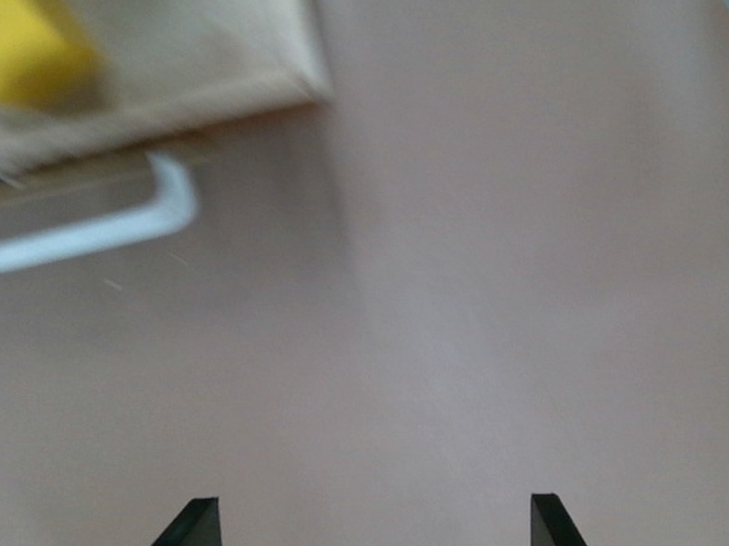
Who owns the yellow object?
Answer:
The photo can't show who owns it.
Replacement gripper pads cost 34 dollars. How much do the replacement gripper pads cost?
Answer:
They cost 34 dollars.
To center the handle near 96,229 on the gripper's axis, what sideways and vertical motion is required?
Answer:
left: 22 cm / up: 9 cm
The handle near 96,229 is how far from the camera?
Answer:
~39 cm
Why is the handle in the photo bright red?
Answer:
It isn't red; it's a pale bluish white.
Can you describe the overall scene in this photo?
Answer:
A blurry view looks onto a plain greyish-pink surface, with two dark gripper tips at the bottom edge. In the upper left is part of a pale box or drawer with a light-coloured handle, and something yellow is inside it.
